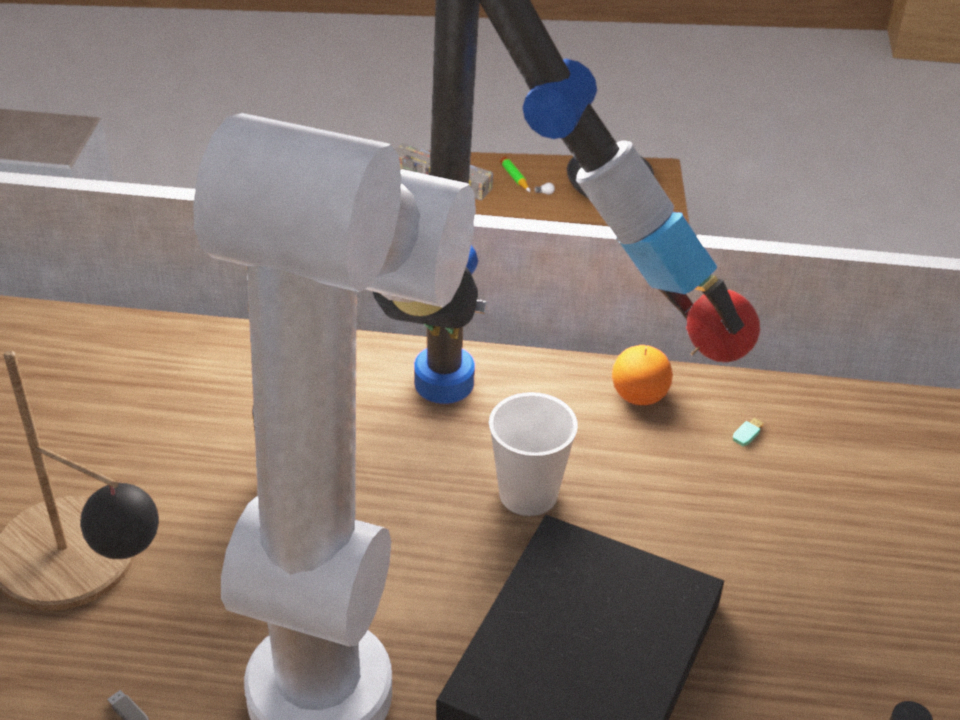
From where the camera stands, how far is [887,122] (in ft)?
11.458

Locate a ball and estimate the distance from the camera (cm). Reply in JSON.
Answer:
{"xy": [119, 521], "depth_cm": 117.8}

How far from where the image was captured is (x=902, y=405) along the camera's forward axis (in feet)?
5.137

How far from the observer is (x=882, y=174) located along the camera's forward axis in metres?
3.323

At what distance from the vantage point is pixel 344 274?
0.903 meters

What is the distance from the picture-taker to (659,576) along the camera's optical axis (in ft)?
4.360

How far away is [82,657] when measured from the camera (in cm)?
129.1

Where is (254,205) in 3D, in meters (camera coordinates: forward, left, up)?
(0.895, 0.145, 0.100)

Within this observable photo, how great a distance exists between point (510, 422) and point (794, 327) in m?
0.427

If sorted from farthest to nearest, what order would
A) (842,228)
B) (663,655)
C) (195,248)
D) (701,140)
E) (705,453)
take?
1. (701,140)
2. (842,228)
3. (195,248)
4. (705,453)
5. (663,655)

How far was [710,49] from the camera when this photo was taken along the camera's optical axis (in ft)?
12.271

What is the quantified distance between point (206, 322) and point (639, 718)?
72.7 centimetres

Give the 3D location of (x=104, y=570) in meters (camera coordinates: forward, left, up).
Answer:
(1.350, 0.365, -0.205)

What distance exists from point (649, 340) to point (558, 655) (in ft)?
1.786

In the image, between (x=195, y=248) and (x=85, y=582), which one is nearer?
(x=85, y=582)

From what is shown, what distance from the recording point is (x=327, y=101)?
3506 millimetres

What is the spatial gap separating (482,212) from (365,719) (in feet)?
4.424

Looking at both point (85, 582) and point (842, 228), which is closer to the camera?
point (85, 582)
